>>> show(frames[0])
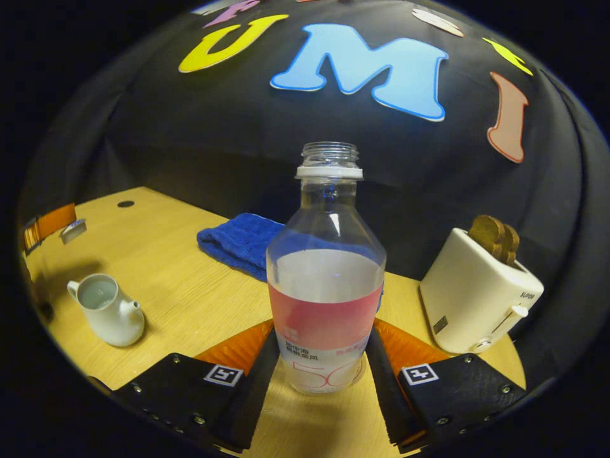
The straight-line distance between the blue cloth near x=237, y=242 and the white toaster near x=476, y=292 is 14.4in.
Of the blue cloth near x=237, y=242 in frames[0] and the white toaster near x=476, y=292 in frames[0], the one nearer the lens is the white toaster.
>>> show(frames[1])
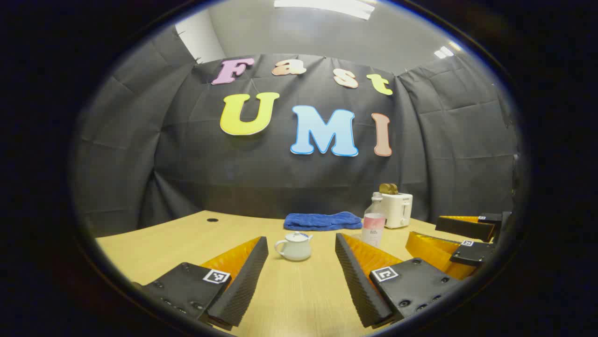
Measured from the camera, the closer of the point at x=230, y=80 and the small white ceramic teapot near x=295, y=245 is the small white ceramic teapot near x=295, y=245.
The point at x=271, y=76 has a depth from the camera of 32.8in.
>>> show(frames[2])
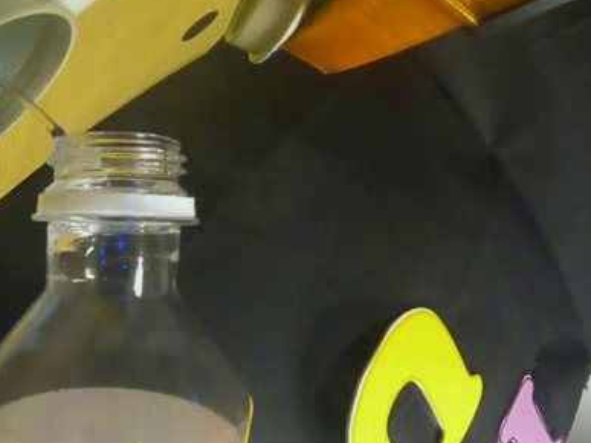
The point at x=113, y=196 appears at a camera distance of 3.0in.
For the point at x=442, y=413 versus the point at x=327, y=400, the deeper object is the point at x=442, y=413.
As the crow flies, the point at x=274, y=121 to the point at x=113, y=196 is 22.5in.
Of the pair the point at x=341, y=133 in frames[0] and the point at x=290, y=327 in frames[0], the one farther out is the point at x=341, y=133 in frames[0].
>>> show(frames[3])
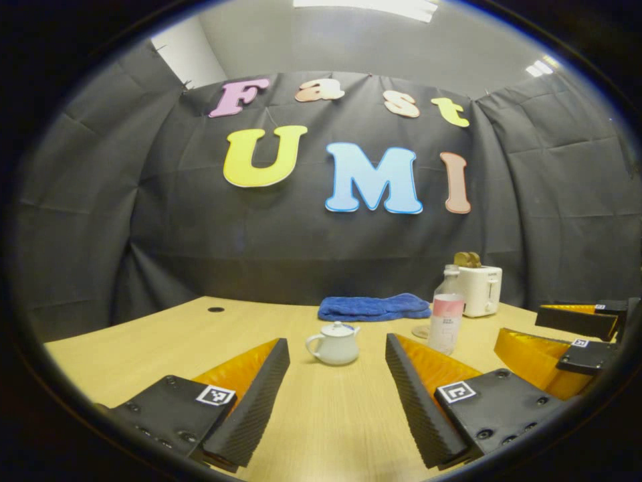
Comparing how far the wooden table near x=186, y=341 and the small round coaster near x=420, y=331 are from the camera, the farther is the small round coaster.
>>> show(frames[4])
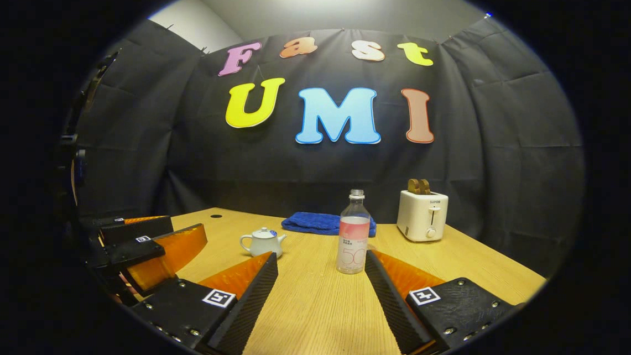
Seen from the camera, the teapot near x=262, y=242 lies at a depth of 13.7in.
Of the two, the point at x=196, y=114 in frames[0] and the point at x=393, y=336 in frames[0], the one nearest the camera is the point at x=393, y=336 in frames[0].
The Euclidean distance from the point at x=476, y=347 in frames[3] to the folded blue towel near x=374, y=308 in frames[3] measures 13.7in.
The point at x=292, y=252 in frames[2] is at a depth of 23.8in.
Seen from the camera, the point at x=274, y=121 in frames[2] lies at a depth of 24.8in.
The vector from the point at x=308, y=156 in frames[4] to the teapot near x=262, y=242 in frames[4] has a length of 18.6in.
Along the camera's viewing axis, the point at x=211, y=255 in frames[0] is 12.7in out.
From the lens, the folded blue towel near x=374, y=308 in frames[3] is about 24.6in away.
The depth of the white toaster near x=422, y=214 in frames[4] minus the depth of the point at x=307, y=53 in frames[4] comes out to -13.5in.
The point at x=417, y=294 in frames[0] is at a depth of 13.6in.
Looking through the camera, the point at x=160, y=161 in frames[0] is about 18.5in away.
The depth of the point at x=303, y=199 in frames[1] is 30.4in.
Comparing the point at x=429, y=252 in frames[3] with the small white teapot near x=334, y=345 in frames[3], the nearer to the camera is the small white teapot near x=334, y=345 in frames[3].
